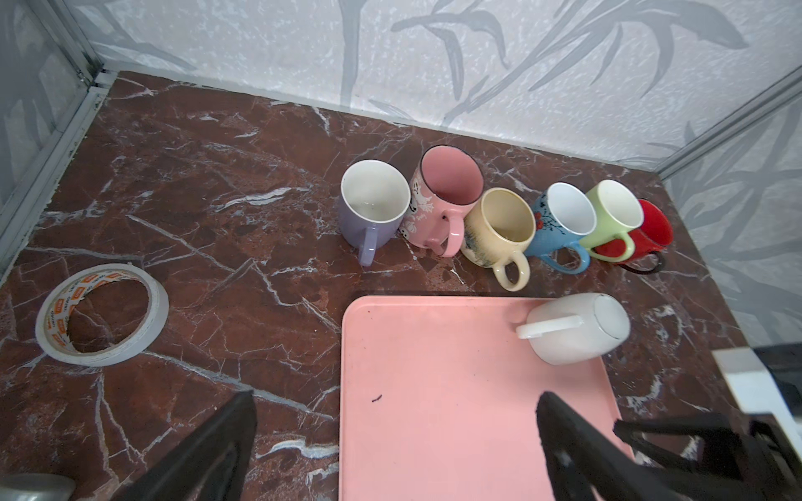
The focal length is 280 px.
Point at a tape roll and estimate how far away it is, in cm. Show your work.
Location: (101, 314)
Edges: (102, 264), (102, 365)
Size in pixels = 365 − 264 = 101 px
Real size ≈ 9.5 cm
Depth = focal length × real size ÷ size in pixels = 280 × 9.5 ÷ 101 = 26.3 cm
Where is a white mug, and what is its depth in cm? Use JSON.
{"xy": [573, 326], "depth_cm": 34.3}
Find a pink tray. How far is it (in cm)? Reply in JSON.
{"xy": [433, 412], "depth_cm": 33.6}
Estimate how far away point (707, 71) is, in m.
0.523
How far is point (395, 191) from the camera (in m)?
0.378
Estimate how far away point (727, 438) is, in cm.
22.5
